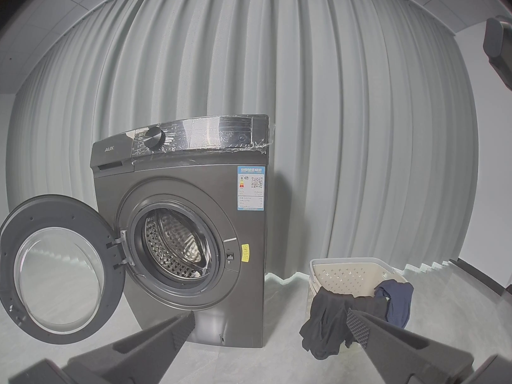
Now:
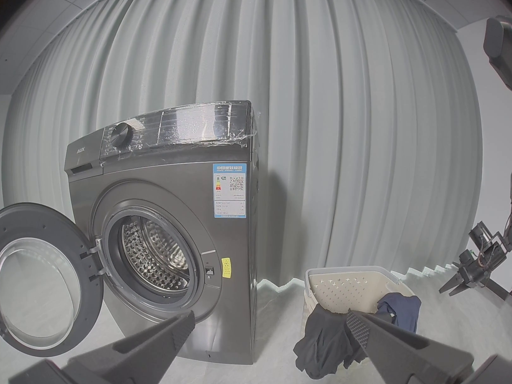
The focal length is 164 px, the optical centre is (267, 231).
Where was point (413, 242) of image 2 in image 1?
[410, 238]
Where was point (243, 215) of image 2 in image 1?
[261, 208]
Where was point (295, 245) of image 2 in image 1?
[299, 240]
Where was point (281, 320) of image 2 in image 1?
[287, 309]
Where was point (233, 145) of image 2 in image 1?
[254, 151]
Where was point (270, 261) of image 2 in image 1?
[275, 253]
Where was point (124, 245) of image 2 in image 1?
[145, 237]
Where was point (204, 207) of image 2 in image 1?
[229, 201]
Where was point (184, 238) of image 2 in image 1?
[209, 227]
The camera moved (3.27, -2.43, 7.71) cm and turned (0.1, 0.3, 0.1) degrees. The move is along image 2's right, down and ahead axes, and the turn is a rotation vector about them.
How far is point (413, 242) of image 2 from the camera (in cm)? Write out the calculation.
Match in image 1: (410, 238)
Lens distortion: too large to triangulate
Depth ≈ 99.5 cm
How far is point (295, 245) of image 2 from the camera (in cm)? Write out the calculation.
Match in image 1: (299, 240)
Lens distortion: small
Corrected for the turn = (299, 240) rotated by (-0.1, -0.3, -0.1) degrees = (298, 240)
Shift in y = 240 - 245 = -5 px, too small to triangulate
Depth ≈ 99.2 cm
